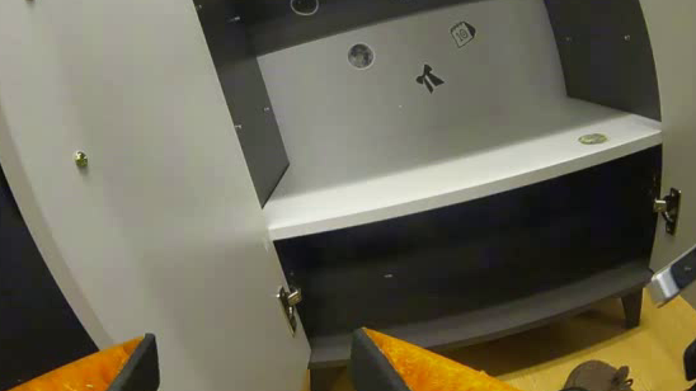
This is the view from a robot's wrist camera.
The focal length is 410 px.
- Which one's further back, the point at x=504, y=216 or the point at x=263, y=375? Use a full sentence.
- Of the point at x=504, y=216 and the point at x=263, y=375, the more distant from the viewpoint is the point at x=504, y=216.
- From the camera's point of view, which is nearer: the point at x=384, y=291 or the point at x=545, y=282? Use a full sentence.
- From the camera's viewpoint, the closer of the point at x=384, y=291 and the point at x=545, y=282 is the point at x=545, y=282.
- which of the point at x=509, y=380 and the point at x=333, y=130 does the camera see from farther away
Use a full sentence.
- Of the point at x=509, y=380 and the point at x=333, y=130, the camera is farther from the point at x=333, y=130.
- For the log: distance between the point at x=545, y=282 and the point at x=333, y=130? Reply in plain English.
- Straight-line distance, the point at x=545, y=282 to the point at x=333, y=130: 39.0 cm.
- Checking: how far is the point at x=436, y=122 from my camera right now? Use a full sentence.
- The camera sees the point at x=436, y=122 at a depth of 60.2 cm.
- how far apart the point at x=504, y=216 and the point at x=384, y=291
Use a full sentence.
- Going straight from the point at x=504, y=216 to the point at x=384, y=291 covers 24.6 cm.
